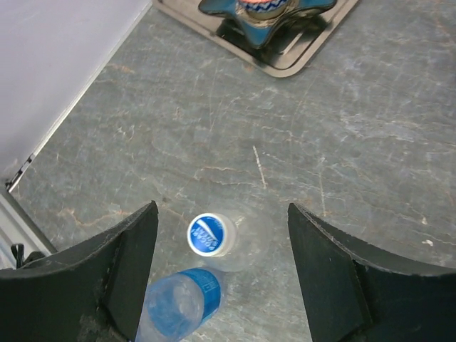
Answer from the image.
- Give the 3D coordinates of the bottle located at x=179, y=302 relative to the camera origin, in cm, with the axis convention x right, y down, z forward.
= (-4.1, 11.5, 24.4)
